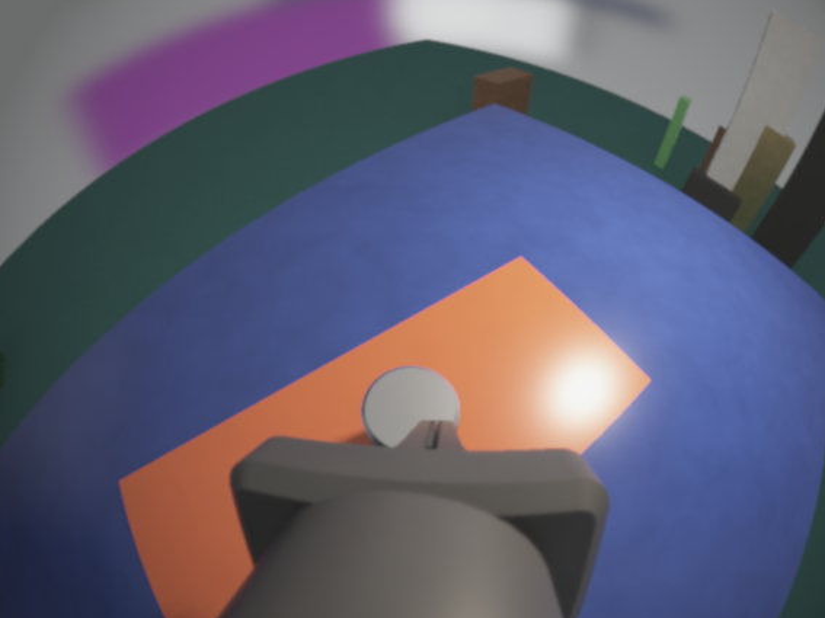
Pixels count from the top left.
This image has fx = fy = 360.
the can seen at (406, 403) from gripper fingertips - 95 millimetres.
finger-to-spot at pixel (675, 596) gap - 351 millimetres.
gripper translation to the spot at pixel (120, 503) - Left by 394 millimetres, down by 188 millimetres and forward by 69 millimetres.
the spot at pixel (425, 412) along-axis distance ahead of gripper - 85 millimetres.
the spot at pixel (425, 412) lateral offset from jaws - Left by 14 millimetres.
